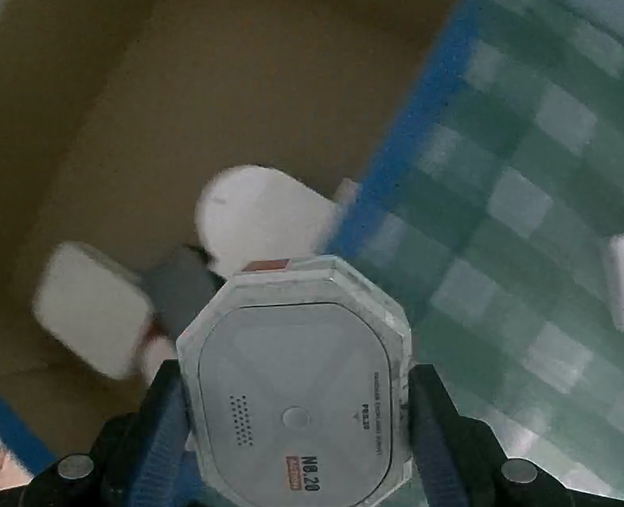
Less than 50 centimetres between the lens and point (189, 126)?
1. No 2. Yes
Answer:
2.
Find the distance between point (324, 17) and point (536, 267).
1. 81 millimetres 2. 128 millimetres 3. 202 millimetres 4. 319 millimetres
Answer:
3.
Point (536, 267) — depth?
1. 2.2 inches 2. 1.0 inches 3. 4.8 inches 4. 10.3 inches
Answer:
4.
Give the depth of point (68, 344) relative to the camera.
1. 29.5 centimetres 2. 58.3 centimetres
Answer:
1.
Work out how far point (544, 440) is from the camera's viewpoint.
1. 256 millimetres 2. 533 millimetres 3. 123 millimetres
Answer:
1.
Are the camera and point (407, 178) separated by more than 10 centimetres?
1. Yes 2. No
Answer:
1.
